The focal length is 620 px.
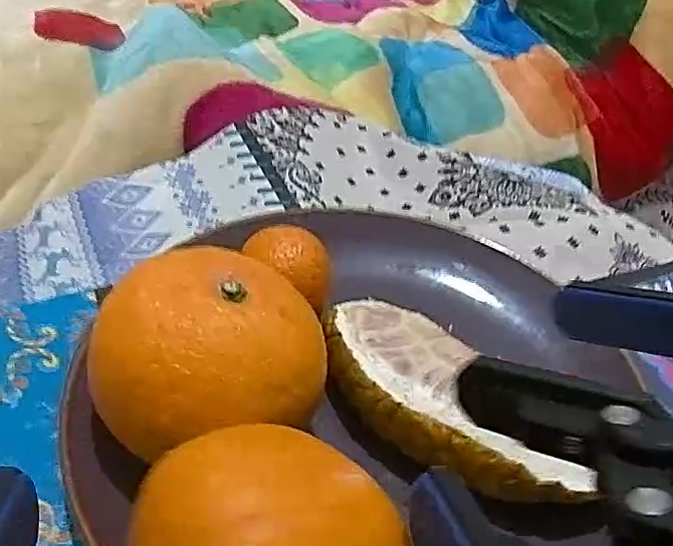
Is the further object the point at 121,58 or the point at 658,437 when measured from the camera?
the point at 121,58

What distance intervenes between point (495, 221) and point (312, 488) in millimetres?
221

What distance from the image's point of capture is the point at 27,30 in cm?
43.1

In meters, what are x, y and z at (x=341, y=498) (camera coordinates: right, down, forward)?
(0.002, 0.041, 0.108)

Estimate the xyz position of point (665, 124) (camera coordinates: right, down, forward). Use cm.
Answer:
(34.2, -15.3, 55.8)

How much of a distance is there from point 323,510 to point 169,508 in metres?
0.029

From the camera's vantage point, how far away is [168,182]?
361 mm

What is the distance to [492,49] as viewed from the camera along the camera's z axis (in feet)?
1.985

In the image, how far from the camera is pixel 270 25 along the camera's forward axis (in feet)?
1.842

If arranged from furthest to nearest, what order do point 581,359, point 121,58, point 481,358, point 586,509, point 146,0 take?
point 146,0 → point 121,58 → point 581,359 → point 586,509 → point 481,358

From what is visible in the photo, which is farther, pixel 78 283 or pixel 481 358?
pixel 78 283

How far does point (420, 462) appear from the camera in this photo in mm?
177

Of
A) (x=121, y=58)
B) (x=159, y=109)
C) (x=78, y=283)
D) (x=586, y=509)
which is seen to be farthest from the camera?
(x=121, y=58)

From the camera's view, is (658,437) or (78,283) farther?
(78,283)

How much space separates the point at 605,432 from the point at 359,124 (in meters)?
0.339

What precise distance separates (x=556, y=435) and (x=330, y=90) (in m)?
0.404

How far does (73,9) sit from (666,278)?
53.1cm

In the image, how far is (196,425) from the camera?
0.140m

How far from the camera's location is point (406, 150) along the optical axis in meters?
0.392

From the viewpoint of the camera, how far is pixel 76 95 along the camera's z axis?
1.326 ft

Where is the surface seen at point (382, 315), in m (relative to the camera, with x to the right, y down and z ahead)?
(0.016, 0.014, 0.212)

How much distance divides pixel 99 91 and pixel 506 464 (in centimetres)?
37.6

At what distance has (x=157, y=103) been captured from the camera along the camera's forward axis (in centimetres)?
37.0
